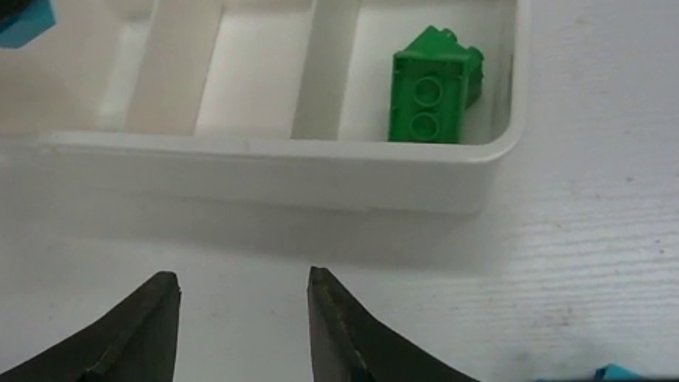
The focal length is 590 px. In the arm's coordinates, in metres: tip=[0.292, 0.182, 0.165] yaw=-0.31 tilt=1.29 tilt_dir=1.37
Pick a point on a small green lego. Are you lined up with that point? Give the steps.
Small green lego: at (435, 73)
Going straight down, the gripper lands at: (368, 357)
Offset right in the picture ≈ 0.051 m
Offset up in the picture ≈ 0.110 m
Picture right, in the arm's axes = (cos(yaw), sin(yaw)) = (cos(-0.31), sin(-0.31)) = (0.952, -0.305)
Picture up, in the arm's axes = (-sin(yaw), cos(yaw)) = (0.305, 0.952)
Move = offset right × picture right + offset up × picture up = 0.051 × (0.952, -0.305) + 0.110 × (0.305, 0.952) = (0.082, 0.089) m
Target = tip + move = (0.292, 0.182) + (0.082, 0.089) = (0.374, 0.271) m
Length of the move = √(0.082² + 0.089²) = 0.121 m
Lined up (within 0.02 m)? 0.121 ≥ 0.02, so no
